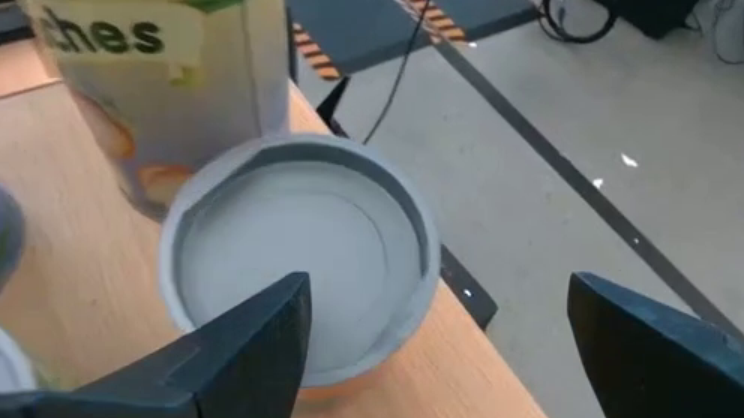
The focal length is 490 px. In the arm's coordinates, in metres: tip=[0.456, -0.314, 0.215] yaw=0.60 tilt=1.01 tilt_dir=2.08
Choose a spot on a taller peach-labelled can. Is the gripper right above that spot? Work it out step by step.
Taller peach-labelled can: pixel (150, 38)
Where the gripper would land: (440, 305)
Offset right in the image ~ -0.071 m
Offset up in the image ~ 0.046 m
Image right, in the arm's axes = (cos(yaw), sin(yaw)) = (cos(0.60), sin(0.60)) = (0.825, 0.565)
Image up, in the arm's axes = (-sin(yaw), cos(yaw)) = (-0.565, 0.825)
Move = offset right * image right + offset up * image up = -0.071 * (0.825, 0.565) + 0.046 * (-0.565, 0.825) = (-0.085, -0.002) m
Target = tip + move = (0.456, -0.314) + (-0.085, -0.002) = (0.371, -0.316) m
Length of the move = sqrt((-0.085)**2 + (-0.002)**2) = 0.085 m
Lined up (within 0.02 m)? 0.085 >= 0.02, so no
